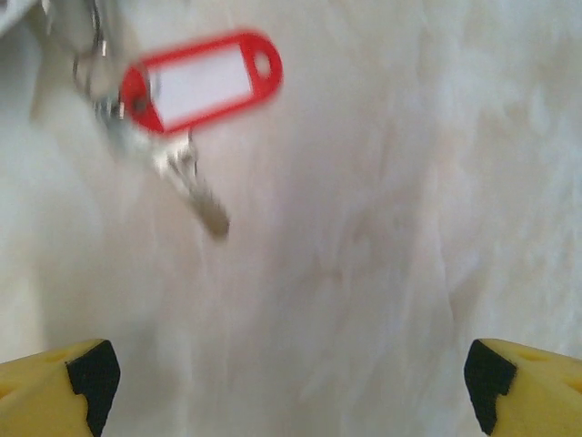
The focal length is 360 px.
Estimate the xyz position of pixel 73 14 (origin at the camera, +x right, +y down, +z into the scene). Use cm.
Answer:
(-5.3, -5.1, 8.6)

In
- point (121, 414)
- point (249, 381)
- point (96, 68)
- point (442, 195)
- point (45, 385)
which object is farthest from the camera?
point (442, 195)

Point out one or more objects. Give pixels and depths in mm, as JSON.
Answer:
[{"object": "red tag", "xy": [205, 81], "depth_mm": 105}]

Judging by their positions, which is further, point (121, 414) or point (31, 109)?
point (121, 414)

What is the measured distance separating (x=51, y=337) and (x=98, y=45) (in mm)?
81

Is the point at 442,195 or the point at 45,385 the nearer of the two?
the point at 45,385

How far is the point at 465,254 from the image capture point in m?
0.183

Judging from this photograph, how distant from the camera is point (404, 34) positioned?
0.440 feet

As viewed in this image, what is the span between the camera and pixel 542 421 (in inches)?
2.65

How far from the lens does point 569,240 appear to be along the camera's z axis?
0.764 ft

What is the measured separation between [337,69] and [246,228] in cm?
6.3

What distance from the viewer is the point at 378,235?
15.1 cm

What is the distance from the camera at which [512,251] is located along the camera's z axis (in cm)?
20.3

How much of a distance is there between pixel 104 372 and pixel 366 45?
0.429 feet

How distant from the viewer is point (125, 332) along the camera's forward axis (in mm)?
110

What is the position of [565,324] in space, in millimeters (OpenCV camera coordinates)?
(200, 75, 258)

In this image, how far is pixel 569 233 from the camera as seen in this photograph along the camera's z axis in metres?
0.231

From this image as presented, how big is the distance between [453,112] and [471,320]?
11.7 cm
